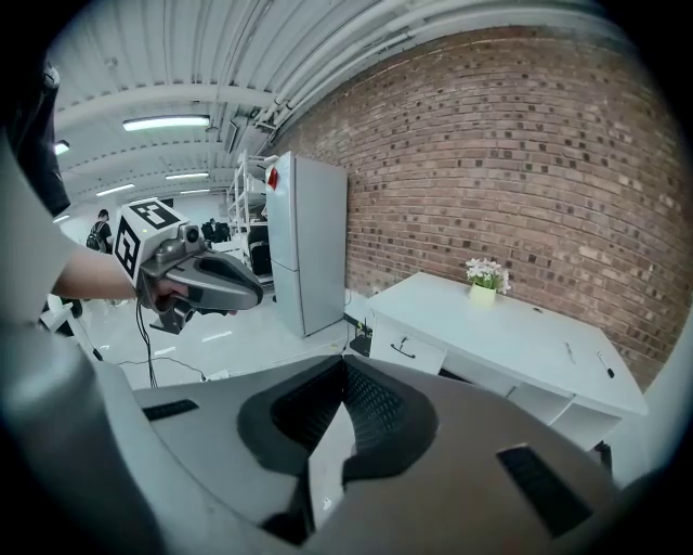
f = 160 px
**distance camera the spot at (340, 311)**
1775 millimetres

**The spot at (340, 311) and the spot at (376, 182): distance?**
1317 millimetres

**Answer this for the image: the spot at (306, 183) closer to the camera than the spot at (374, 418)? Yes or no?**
no

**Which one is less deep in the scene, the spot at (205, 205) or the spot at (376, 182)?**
the spot at (376, 182)

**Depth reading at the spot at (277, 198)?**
1179 millimetres

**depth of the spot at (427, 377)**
70 millimetres

